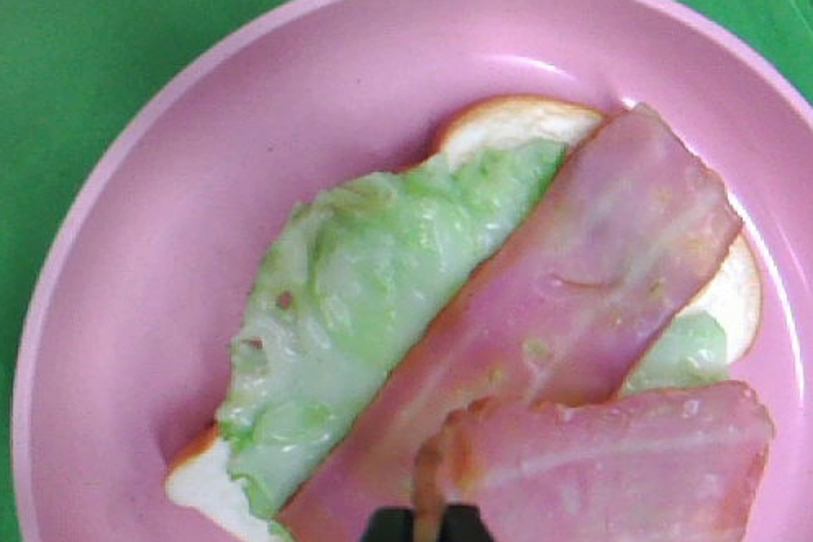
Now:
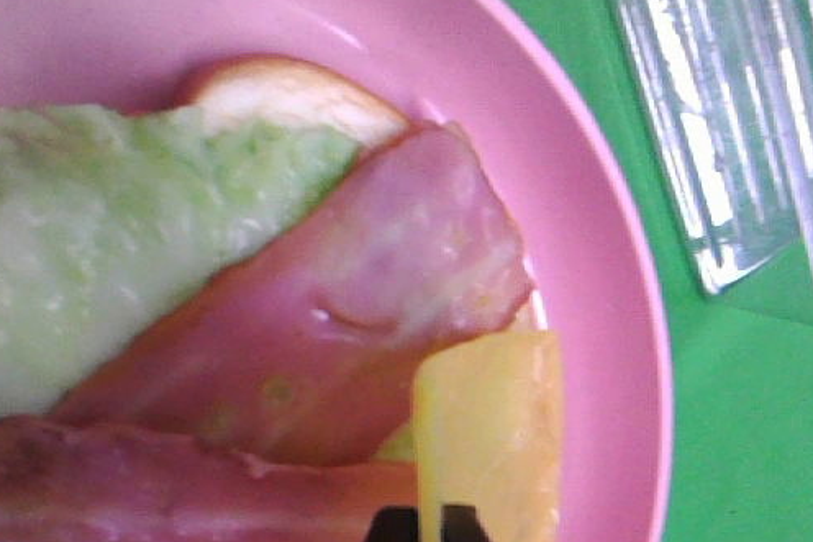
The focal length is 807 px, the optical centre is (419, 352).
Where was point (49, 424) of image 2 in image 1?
[386, 392]
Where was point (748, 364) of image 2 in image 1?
out of view
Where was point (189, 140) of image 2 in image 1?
[440, 178]
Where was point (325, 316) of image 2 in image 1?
[560, 283]
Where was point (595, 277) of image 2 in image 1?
[812, 199]
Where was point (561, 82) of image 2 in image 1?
[732, 42]
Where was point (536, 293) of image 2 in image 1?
[757, 227]
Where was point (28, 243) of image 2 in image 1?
[351, 274]
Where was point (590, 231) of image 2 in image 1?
[797, 160]
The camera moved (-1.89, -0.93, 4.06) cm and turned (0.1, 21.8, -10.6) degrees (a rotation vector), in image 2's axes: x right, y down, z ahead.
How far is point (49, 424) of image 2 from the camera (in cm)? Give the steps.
Same point in image 1: (386, 392)
Lens distortion: small
Without the rotation = (386, 392) rotated by (-0.1, -21.8, 10.6) degrees = (51, 359)
Shift in y = 359 − 424 = -65 px
Pixels from centre = 359 − 352 = 7 px
Depth = (focal length × move down − pixels from centre × move ahead) / shift = (807 × (-0.93) − 7 × 4.06) / (-65) = (-750.51 − 28.42) / (-65) = -778.93 / (-65) = 12.0 cm
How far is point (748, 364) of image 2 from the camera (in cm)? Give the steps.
Same point in image 1: out of view, so can't triangulate
Estimated depth ≈ 24.6 cm
